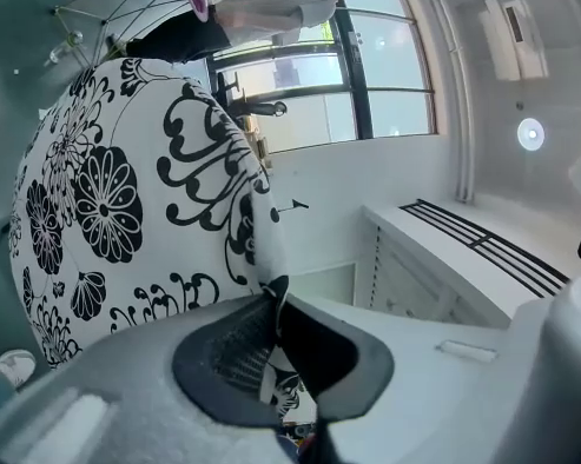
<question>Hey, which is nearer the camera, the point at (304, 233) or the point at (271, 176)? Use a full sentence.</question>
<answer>Of the point at (304, 233) and the point at (271, 176), nearest the camera position is the point at (271, 176).</answer>
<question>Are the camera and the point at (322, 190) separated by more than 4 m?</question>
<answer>No</answer>
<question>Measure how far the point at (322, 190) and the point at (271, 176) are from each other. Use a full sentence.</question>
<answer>Measured point to point, the point at (322, 190) and the point at (271, 176) are 0.86 m apart.</answer>
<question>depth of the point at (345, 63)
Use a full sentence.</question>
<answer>From where the picture was taken, the point at (345, 63) is about 2.10 m away.</answer>
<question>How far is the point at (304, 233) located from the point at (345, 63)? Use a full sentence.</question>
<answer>The point at (304, 233) and the point at (345, 63) are 3.00 m apart.</answer>
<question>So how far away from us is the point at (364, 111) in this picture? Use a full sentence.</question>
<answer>From where the picture was taken, the point at (364, 111) is about 2.50 m away.</answer>
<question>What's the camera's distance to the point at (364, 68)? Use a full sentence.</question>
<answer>The depth at the point at (364, 68) is 2.17 m.</answer>
